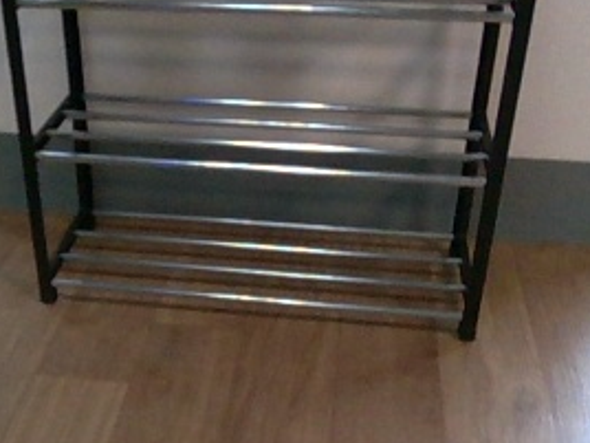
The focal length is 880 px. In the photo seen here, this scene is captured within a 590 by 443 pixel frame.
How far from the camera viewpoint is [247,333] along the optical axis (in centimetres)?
101.6

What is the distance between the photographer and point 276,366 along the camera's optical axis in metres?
0.961

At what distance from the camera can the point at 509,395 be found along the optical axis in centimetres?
94.3

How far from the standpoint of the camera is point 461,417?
0.903 m

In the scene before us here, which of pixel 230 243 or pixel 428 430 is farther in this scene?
pixel 230 243

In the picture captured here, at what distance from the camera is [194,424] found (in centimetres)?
86.7

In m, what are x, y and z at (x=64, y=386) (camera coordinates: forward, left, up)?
(0.904, 0.245, -0.176)

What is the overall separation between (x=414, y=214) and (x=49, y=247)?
0.518 meters

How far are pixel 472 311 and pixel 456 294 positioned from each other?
99 mm

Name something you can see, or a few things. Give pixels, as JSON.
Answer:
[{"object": "rack", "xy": [267, 47]}]

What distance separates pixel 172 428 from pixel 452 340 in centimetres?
35.4

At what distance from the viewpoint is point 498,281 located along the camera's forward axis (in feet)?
3.812

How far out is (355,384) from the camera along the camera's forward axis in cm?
94.2

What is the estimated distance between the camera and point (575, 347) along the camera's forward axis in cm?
103.4

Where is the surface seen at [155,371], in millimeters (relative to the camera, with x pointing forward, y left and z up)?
(939, 152, -164)

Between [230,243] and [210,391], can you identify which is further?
[230,243]

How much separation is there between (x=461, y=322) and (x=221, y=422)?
33.2 cm
